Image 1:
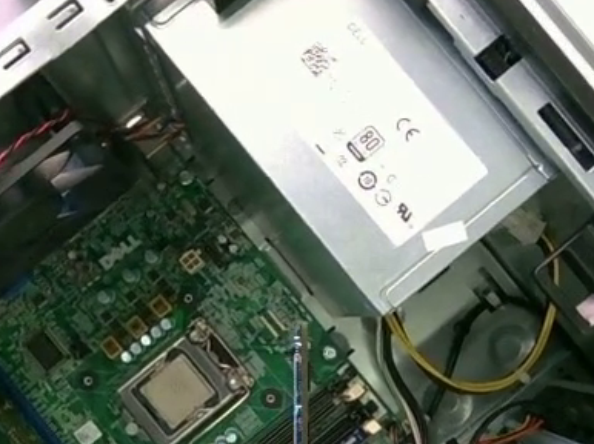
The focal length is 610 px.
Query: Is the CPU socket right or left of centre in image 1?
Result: left
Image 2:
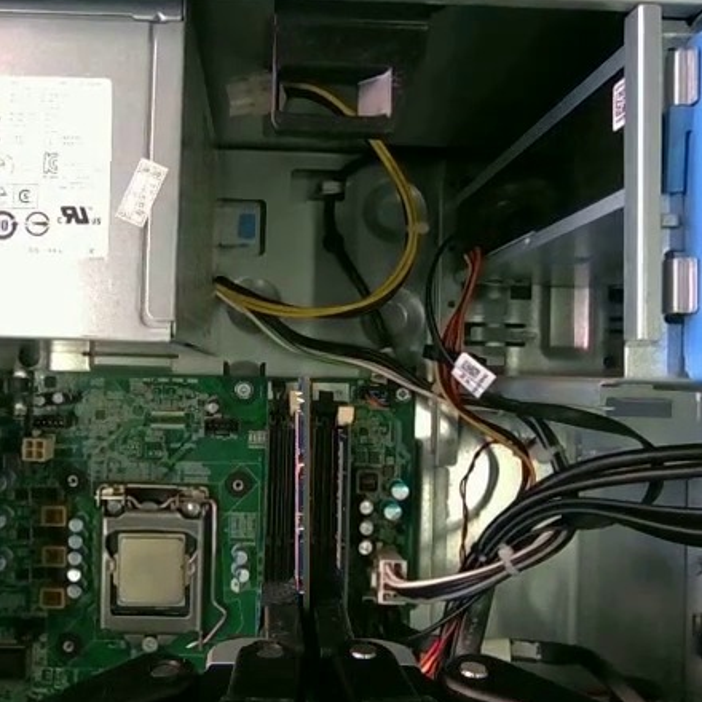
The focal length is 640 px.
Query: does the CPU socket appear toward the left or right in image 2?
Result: left
